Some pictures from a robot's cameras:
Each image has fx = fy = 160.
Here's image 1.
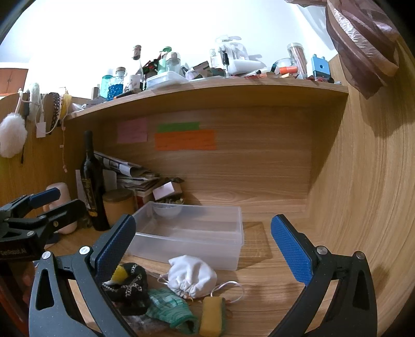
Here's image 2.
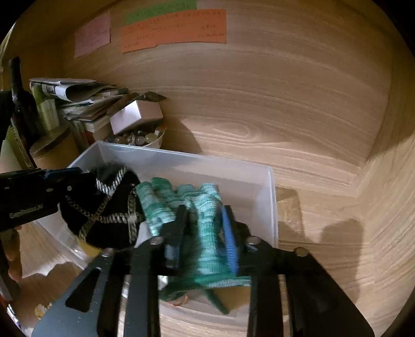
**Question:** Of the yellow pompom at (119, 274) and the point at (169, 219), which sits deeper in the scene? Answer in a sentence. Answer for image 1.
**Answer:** Between the point at (169, 219) and the yellow pompom at (119, 274), the one that lies farther from the camera is the point at (169, 219).

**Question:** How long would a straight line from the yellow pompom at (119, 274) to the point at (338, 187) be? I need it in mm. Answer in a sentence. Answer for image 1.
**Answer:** The actual distance between the yellow pompom at (119, 274) and the point at (338, 187) is close to 460 millimetres.

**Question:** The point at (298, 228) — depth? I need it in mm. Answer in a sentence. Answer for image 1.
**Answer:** The point at (298, 228) has a depth from the camera of 385 millimetres.

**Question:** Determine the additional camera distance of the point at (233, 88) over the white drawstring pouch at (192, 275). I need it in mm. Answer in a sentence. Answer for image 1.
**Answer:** The point at (233, 88) sits deeper in the scene than the white drawstring pouch at (192, 275), by 47 millimetres.

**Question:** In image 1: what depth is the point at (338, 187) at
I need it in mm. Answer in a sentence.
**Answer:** The distance between the lens and the point at (338, 187) is 266 millimetres.

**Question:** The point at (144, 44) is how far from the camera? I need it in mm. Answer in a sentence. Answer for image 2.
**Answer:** From where the picture was taken, the point at (144, 44) is about 204 millimetres away.

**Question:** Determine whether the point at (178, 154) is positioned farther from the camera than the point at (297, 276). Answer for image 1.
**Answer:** Yes.

